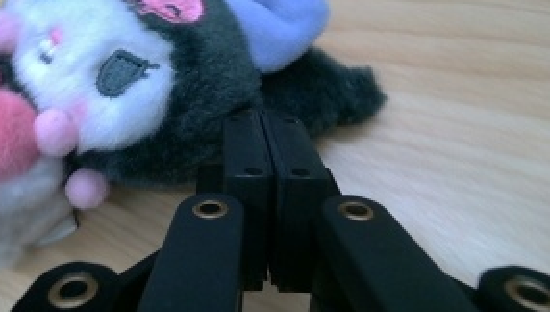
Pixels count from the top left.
| the spot at column 312, row 205 distance from lens | 77 mm. |
| the spot at column 295, row 203 depth from viewpoint | 76 mm. |
| more distant: the spot at column 510, row 178 or the spot at column 250, row 174 | The spot at column 510, row 178. |
| dist the spot at column 243, row 205 to the spot at column 510, row 178 | 86 mm. |
| range to the spot at column 443, row 153 | 125 mm. |
| depth to the spot at column 183, row 178 | 93 mm. |
